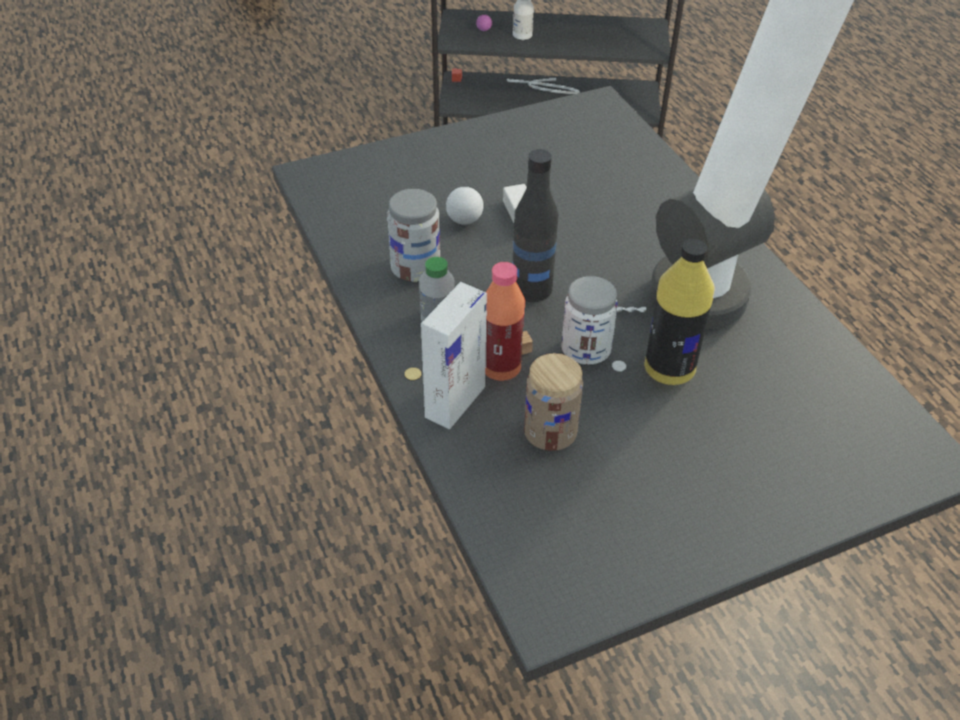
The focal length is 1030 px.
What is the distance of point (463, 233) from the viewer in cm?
159.1

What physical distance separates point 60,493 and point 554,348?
1.40 meters

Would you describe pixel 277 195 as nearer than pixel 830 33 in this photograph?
No

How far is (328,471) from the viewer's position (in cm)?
235.6

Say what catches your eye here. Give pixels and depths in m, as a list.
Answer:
- jar (589,320): 1.334 m

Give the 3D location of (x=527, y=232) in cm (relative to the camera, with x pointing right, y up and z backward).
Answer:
(6.4, 17.2, -139.6)

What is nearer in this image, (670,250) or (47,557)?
(670,250)

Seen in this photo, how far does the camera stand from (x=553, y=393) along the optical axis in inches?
47.89

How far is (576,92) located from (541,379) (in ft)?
6.64

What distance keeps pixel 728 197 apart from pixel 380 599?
1198mm

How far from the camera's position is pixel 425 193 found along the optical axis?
146.1 centimetres

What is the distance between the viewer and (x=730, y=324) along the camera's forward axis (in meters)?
1.46

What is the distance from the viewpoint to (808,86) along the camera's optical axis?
1.16 m

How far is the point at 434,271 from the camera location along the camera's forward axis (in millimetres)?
1380

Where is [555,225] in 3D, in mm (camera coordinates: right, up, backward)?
(102, 182, -1402)

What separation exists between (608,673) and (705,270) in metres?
1.04

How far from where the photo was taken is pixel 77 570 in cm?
216.9

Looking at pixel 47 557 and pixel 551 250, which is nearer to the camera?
pixel 551 250
